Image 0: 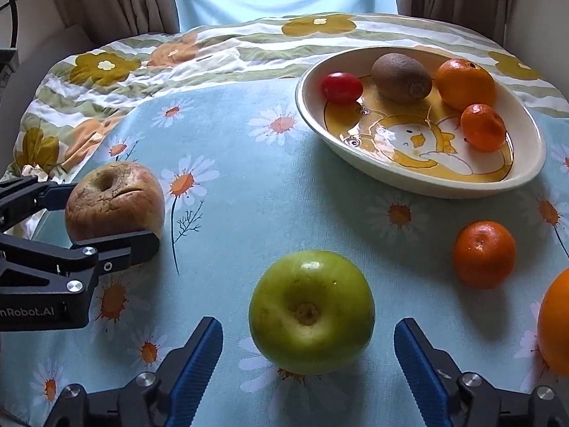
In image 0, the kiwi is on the right.
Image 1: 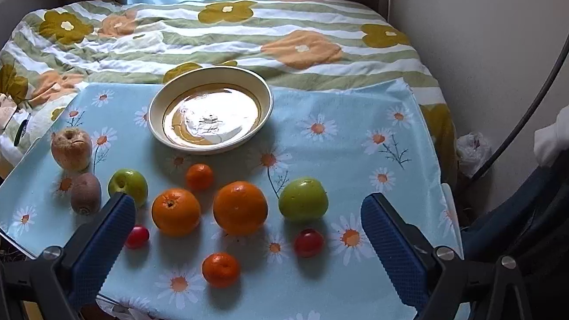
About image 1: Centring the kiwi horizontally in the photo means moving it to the right.
